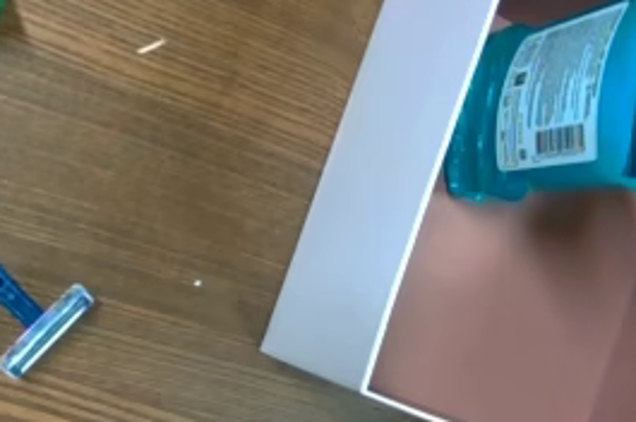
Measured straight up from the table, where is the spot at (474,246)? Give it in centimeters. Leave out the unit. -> 0.0
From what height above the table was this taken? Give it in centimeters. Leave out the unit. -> 31.6
